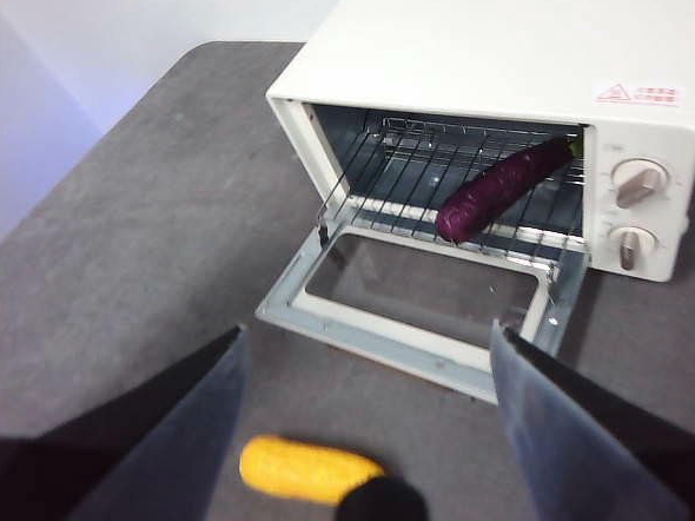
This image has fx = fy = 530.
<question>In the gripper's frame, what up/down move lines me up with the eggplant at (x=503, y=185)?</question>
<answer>5.1 centimetres down</answer>
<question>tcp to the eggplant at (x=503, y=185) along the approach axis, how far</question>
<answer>33.2 centimetres</answer>
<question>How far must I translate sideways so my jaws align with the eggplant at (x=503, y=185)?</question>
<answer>10.9 centimetres right</answer>
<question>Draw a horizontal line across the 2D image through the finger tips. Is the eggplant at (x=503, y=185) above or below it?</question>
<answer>above</answer>
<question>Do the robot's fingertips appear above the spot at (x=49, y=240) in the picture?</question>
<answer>no</answer>
